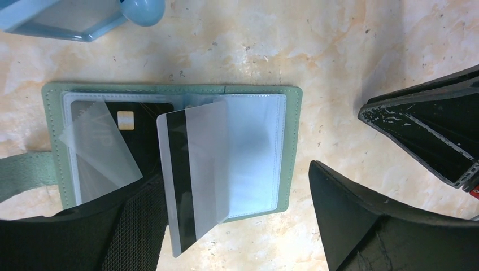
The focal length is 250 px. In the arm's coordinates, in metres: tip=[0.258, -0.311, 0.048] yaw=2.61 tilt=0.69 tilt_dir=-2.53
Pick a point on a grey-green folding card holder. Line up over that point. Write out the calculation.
Grey-green folding card holder: at (53, 90)
Where the gripper would land: (231, 154)
Error right in the picture: about -0.101 m
Error up in the picture: about 0.046 m
Picture right, in the arm's axes = (cos(yaw), sin(yaw)) = (cos(2.61), sin(2.61)) = (-0.862, 0.507)
Picture up, in the arm's axes = (-sin(yaw), cos(yaw)) = (-0.507, -0.862)
Move = error right * picture right + error up * picture up = -0.101 * (-0.862, 0.507) + 0.046 * (-0.507, -0.862) = (0.064, -0.091) m
New position = tip + move = (0.258, -0.311) + (0.064, -0.091) = (0.322, -0.402) m
Distance to move = sqrt(0.064^2 + (-0.091)^2) = 0.111 m
Already lined up (within 0.02 m)? 0.111 >= 0.02, so no
